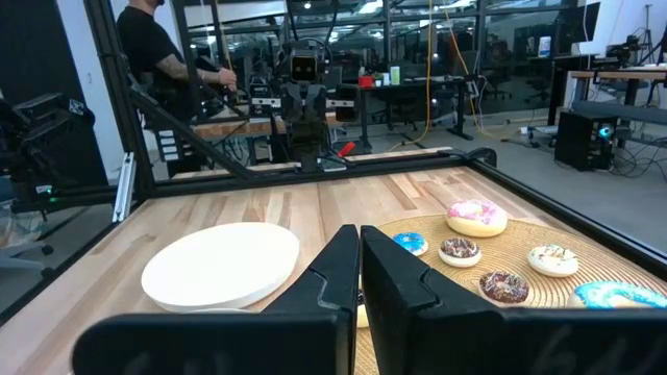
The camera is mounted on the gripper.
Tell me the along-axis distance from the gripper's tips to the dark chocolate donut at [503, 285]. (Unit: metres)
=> 0.191 metres
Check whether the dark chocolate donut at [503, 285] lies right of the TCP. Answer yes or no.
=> yes
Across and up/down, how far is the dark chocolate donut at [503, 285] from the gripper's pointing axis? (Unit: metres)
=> 0.164 metres to the right, then 0.160 metres down
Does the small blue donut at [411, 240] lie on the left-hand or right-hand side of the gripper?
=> right
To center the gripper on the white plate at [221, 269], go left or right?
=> left
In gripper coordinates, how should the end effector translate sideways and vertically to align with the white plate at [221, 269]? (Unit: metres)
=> 0.157 metres to the left, then 0.202 metres down
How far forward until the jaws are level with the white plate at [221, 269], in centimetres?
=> 28.2 centimetres
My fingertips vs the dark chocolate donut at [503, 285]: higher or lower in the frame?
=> higher
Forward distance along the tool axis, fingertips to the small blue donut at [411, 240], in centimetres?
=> 30.7 centimetres
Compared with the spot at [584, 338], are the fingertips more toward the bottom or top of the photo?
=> top
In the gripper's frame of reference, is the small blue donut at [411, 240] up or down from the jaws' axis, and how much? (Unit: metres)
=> 0.172 metres down
